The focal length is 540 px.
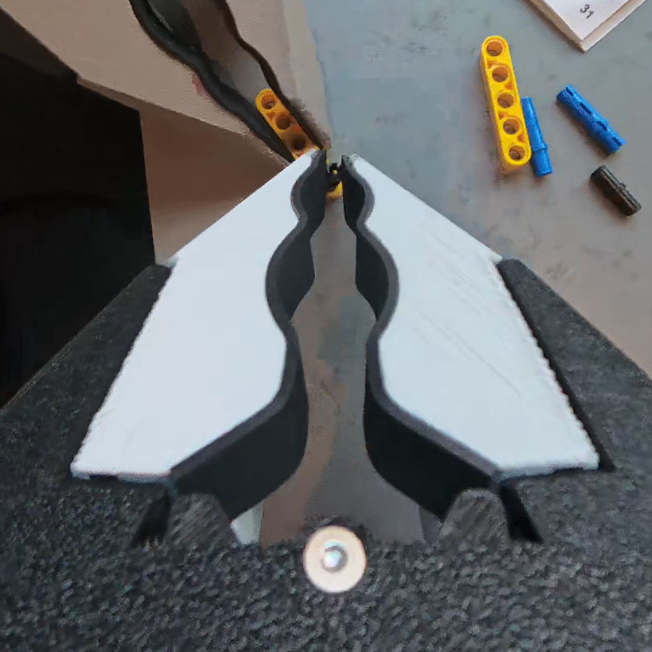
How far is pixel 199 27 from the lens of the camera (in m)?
0.162

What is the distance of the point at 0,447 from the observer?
0.233ft

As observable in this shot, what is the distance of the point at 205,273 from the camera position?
94mm

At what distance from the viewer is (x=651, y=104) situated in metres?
0.147

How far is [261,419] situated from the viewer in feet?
0.240

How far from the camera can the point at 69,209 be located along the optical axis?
28.3 cm

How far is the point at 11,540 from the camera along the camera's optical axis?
0.209 feet

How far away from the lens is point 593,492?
0.066 metres

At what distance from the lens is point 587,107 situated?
0.145 m

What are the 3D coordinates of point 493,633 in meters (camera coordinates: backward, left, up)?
(-0.053, -0.015, -0.025)

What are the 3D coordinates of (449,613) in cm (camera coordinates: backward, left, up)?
(-5.4, -1.1, -2.4)
